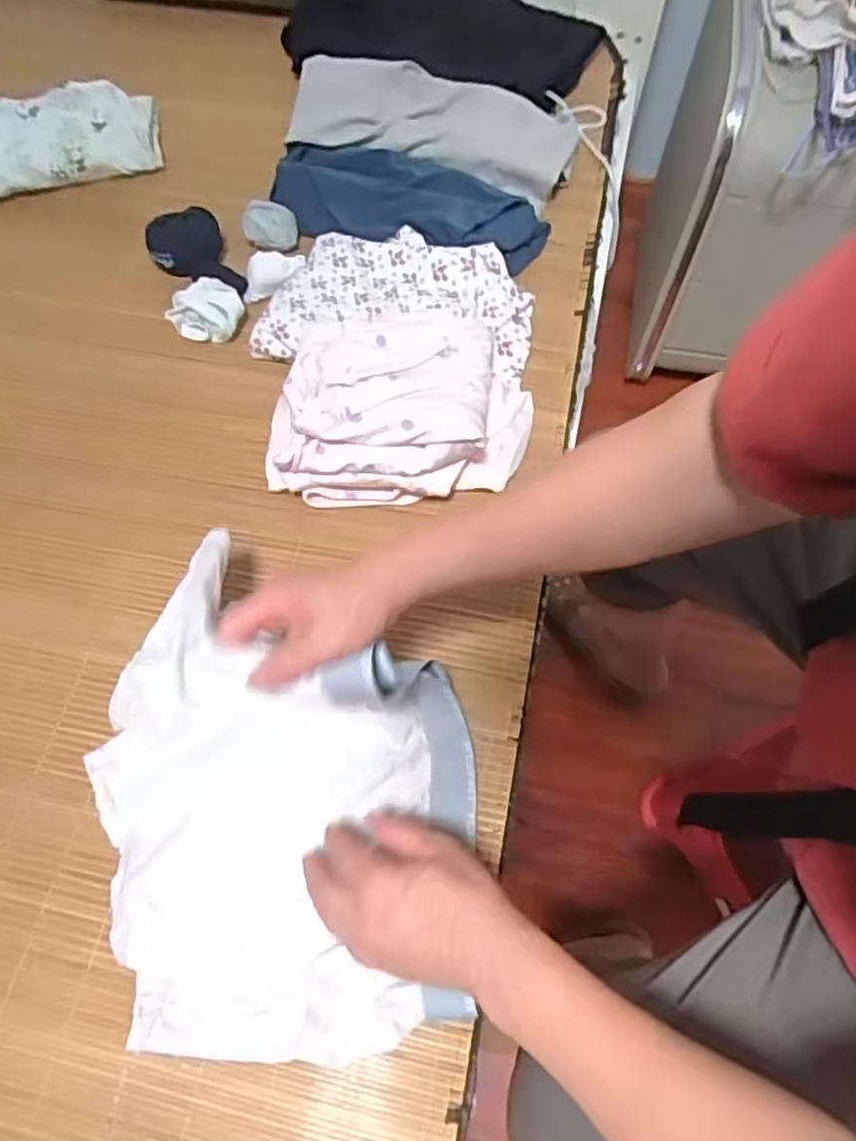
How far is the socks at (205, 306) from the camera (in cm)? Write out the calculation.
Edges: (165, 311), (245, 311)
Physical size ≈ 8.5 cm
Size in the image = 245 - 165 = 80 px
Focal length ≈ 700 px
Depth = focal length · physical size / size in the image = 700 · 8.5 / 80 = 74.4 cm
